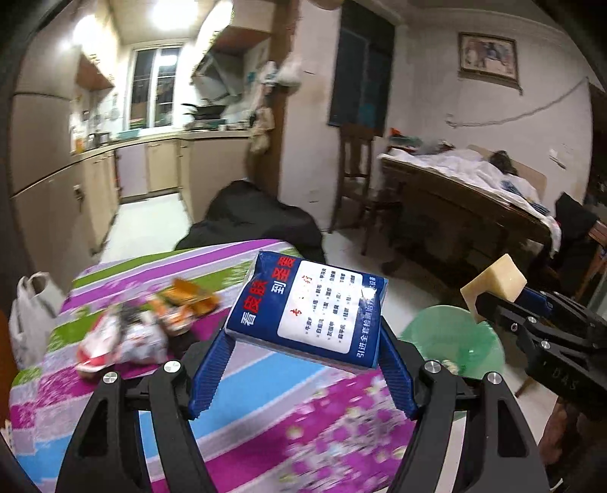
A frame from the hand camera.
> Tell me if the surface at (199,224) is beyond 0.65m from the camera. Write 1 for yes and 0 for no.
1
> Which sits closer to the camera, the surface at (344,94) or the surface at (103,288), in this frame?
surface at (103,288)
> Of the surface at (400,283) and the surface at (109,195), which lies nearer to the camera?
surface at (400,283)
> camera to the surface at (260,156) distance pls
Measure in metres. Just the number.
1.58
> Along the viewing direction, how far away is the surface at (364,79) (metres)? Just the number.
1.52
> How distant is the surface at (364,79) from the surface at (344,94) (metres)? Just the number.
0.35
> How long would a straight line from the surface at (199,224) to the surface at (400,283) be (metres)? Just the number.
1.34
